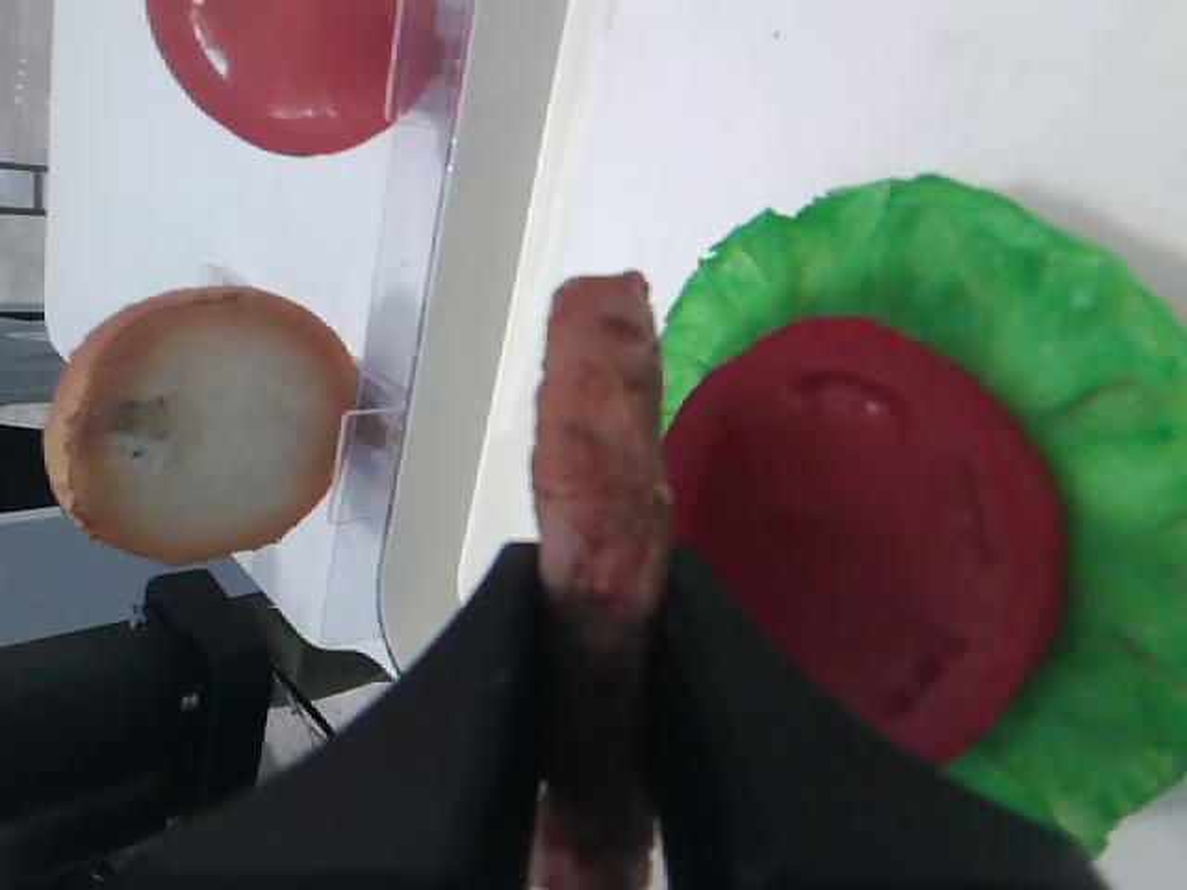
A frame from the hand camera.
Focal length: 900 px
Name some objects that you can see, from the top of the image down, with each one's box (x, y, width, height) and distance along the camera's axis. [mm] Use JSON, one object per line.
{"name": "dark red round slice", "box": [147, 0, 293, 156], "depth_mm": 253}
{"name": "clear plastic tray", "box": [321, 0, 154, 647], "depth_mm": 266}
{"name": "green lettuce leaf", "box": [662, 176, 525, 675], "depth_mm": 138}
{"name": "bread bun", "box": [45, 287, 311, 277], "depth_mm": 292}
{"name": "dark red round slice", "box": [664, 319, 401, 443], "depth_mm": 157}

